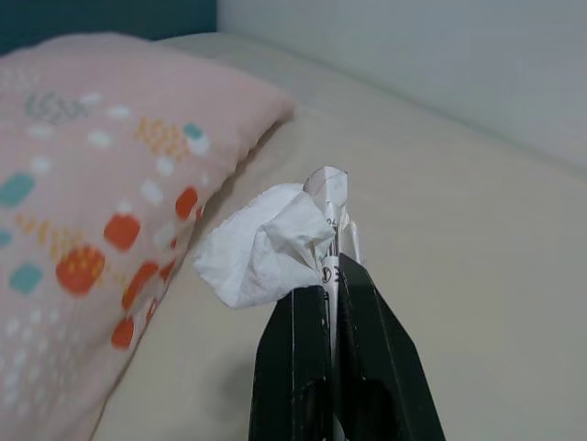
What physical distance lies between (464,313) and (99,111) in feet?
1.37

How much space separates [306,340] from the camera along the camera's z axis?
0.235 feet

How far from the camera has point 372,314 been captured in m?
0.08

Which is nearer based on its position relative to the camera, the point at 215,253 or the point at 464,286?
the point at 215,253

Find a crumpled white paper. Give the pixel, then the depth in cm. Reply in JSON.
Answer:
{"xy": [274, 239], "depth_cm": 9.1}

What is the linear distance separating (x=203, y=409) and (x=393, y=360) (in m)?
0.27

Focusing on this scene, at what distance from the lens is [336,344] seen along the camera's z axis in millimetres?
79

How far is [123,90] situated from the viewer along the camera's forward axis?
40.0 cm

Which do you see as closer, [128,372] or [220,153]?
[128,372]

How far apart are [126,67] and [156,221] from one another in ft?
0.77

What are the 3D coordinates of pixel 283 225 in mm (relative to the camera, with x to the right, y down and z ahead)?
(-2, 2, 93)

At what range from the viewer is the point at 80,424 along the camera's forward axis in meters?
0.26

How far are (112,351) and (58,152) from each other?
0.16 m

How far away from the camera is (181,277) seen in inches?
15.23

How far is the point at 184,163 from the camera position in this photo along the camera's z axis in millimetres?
371

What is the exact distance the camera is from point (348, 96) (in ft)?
2.65

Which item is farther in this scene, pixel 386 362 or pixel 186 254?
pixel 186 254

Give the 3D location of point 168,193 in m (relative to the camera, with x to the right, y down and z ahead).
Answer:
(-0.115, -0.021, 0.343)
